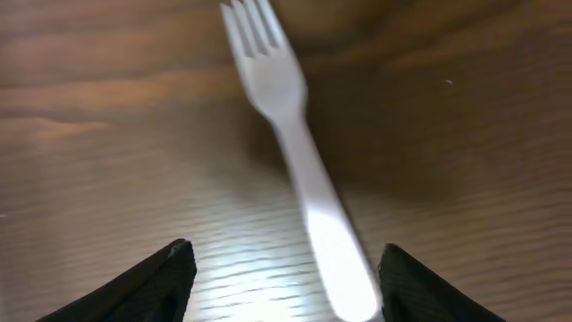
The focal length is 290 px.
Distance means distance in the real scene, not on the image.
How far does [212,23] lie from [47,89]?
0.294ft

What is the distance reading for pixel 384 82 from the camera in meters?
0.137

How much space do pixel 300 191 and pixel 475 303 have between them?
0.292 feet

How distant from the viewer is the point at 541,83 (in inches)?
5.28

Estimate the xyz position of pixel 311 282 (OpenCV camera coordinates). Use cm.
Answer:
(1.4, 6.1, 14.5)

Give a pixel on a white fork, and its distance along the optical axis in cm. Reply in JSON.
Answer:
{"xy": [294, 134], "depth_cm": 14.0}

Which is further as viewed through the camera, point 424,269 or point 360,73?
point 360,73

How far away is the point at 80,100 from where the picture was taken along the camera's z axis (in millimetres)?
144

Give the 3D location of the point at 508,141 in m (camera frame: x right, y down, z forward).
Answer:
(0.107, -0.009, 0.136)

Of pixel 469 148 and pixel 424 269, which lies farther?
pixel 469 148

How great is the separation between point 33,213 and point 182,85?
103 millimetres

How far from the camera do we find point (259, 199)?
14.3 cm

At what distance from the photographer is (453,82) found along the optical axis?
13.6cm

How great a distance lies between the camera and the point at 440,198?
0.457 feet

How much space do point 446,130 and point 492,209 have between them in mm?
45

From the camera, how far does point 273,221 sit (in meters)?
0.144

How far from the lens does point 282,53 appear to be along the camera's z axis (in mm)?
138
